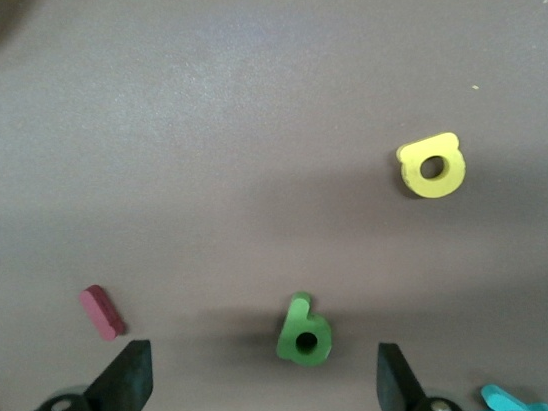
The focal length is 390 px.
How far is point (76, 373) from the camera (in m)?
0.206
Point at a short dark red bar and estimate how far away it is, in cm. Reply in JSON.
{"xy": [102, 311], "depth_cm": 19.0}
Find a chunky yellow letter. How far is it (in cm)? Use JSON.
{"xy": [431, 164], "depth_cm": 16.7}
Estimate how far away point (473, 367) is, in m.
0.183
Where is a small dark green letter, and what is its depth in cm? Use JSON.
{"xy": [304, 332], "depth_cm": 18.7}
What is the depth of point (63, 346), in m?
0.204
